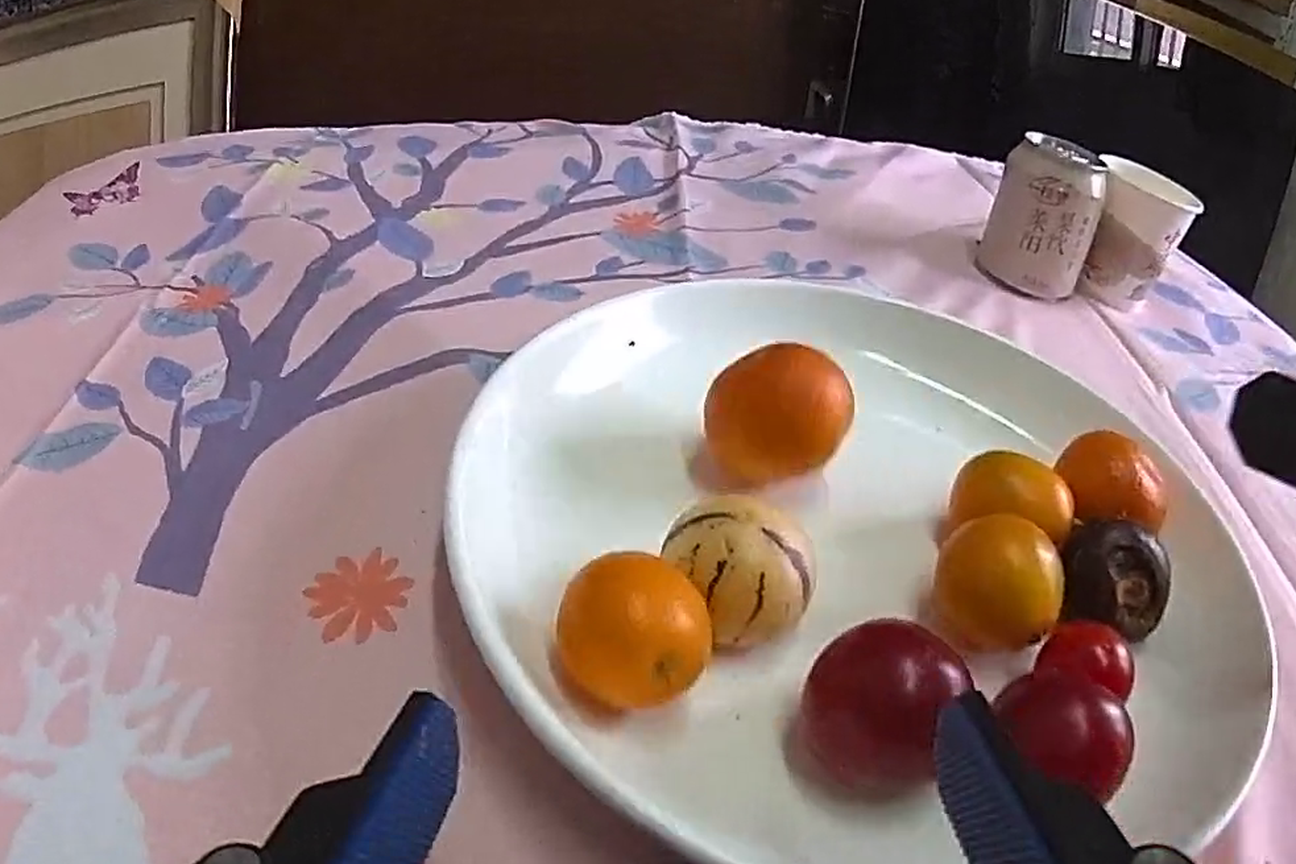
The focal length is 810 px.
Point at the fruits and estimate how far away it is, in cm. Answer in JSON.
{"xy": [777, 412], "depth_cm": 24.2}
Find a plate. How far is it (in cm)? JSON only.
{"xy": [576, 372], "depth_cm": 26.5}
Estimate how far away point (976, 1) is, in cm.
95.2
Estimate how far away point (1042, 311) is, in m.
0.433
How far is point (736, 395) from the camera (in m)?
0.246
